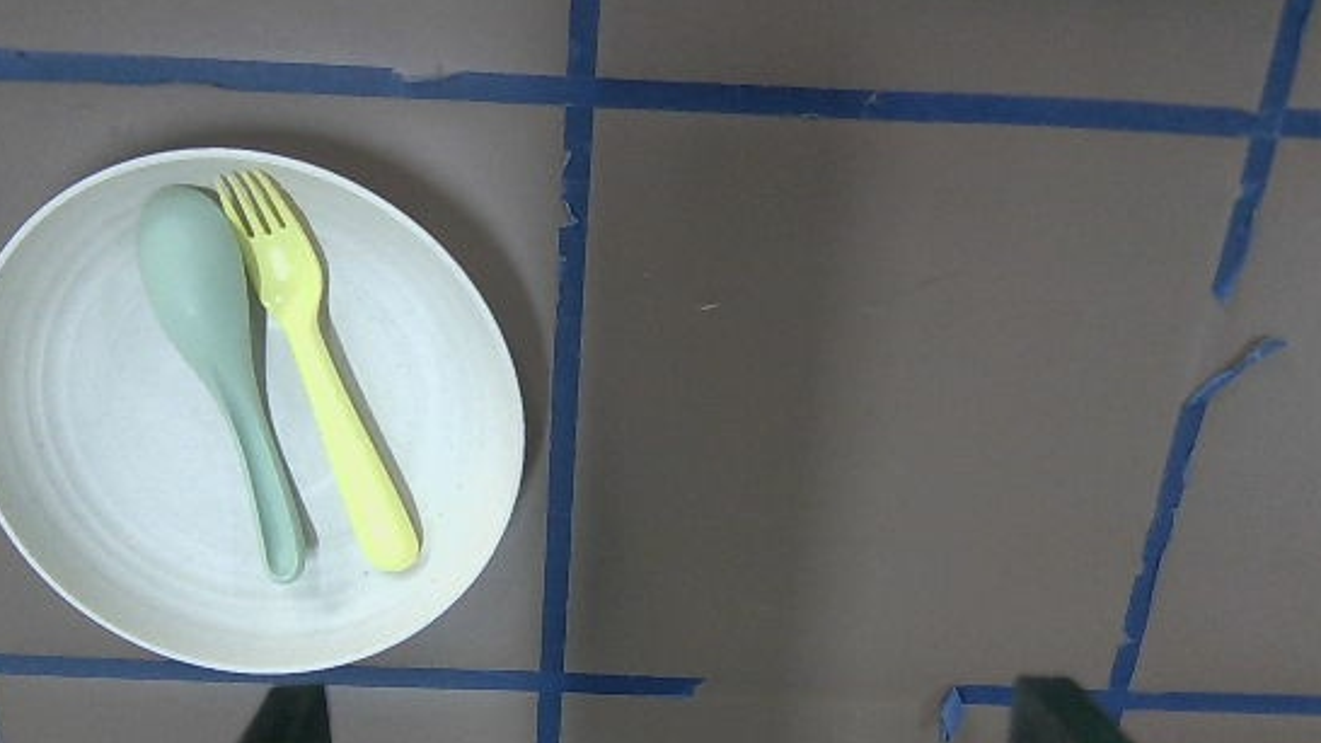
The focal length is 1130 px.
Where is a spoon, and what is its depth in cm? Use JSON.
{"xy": [187, 248], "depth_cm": 38.4}
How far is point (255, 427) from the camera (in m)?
0.420
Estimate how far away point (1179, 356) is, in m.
0.424
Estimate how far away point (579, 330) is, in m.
0.420
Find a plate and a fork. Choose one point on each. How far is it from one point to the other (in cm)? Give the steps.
Plate: at (100, 446), depth: about 43.0 cm
Fork: at (284, 265), depth: about 39.8 cm
Gap across the image: about 10.2 cm
Depth gap = 43.0 - 39.8 = 3.2 cm
Total distance = sqrt(gap across the image^2 + depth gap^2) = sqrt(10.2^2 + 3.2^2) = 10.7 cm
